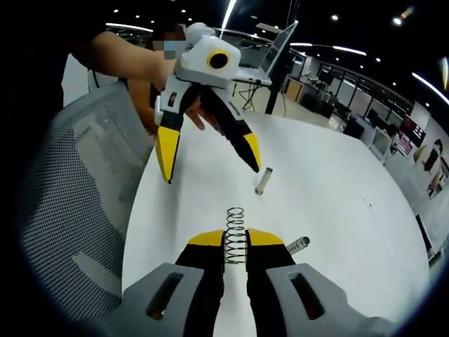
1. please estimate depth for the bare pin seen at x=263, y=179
24.6 cm.
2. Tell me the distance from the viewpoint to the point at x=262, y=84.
42.7 cm.
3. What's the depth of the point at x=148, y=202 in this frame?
20.7 cm.
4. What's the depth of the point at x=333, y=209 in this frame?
26.5 cm.
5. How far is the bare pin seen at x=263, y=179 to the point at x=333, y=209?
19.1 cm.
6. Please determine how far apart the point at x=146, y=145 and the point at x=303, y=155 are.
41.9 cm.
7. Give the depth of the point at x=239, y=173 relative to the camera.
29.7 cm.
